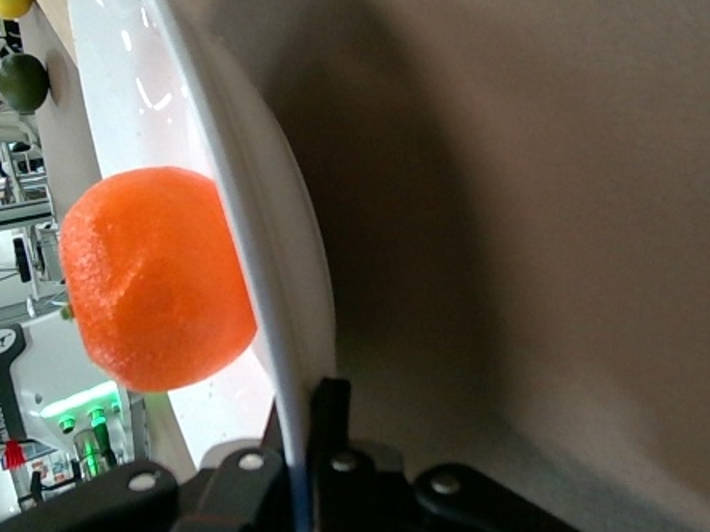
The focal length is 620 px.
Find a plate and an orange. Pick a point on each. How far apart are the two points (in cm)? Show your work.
Plate: pixel (170, 101), depth ≈ 23.6 cm
Orange: pixel (159, 301), depth ≈ 16.9 cm
Difference in the image plane ≈ 6.7 cm
Depth difference = 23.6 - 16.9 = 6.7 cm
Distance = √(difference in the image plane² + depth difference²) = √(6.7² + 6.7²) = 9.5 cm
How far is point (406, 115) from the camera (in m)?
0.145
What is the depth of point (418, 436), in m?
0.169
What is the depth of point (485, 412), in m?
0.140
